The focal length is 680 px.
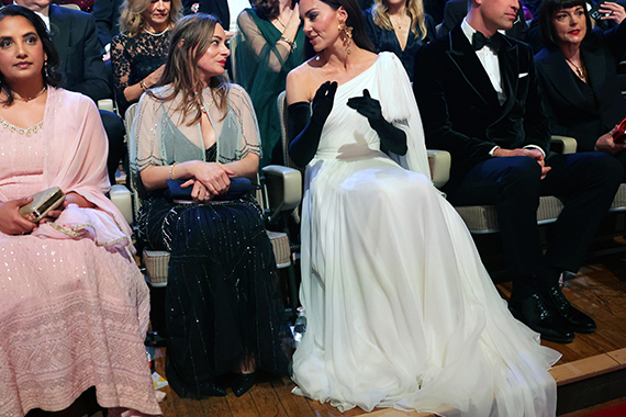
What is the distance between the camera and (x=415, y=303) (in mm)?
2393

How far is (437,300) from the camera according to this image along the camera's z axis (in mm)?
2415

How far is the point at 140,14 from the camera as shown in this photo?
3.42 m

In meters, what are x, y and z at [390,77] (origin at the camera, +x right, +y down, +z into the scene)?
(0.32, -0.54, 2.82)

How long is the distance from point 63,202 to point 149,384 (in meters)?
0.66

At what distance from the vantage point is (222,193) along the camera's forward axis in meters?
2.56

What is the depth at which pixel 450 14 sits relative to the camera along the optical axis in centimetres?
433

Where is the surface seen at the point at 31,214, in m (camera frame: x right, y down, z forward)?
(-0.89, 0.02, 2.15)

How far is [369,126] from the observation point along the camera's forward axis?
279 centimetres

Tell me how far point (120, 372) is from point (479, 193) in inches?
62.5

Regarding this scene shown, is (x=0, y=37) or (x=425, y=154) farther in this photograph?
(x=425, y=154)

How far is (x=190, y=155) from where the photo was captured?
104 inches

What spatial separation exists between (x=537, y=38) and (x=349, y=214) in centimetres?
227

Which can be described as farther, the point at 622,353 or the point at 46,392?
the point at 622,353

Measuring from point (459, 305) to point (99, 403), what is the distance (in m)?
1.24

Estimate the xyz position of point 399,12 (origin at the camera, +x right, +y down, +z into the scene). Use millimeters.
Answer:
(486, -1106, 3827)

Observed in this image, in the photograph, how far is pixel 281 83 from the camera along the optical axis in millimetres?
3477

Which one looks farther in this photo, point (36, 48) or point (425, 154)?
point (425, 154)

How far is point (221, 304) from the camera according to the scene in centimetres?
232

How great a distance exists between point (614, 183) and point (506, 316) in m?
0.87

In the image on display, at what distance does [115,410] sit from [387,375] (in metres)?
0.89
